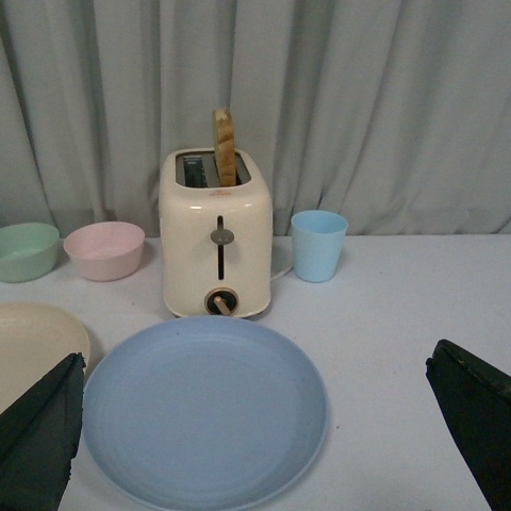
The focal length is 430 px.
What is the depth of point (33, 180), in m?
0.664
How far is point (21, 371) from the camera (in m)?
0.456
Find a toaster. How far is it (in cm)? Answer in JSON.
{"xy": [215, 226], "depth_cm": 45.0}
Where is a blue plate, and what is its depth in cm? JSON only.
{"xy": [205, 409], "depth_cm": 40.6}
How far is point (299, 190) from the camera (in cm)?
66.5
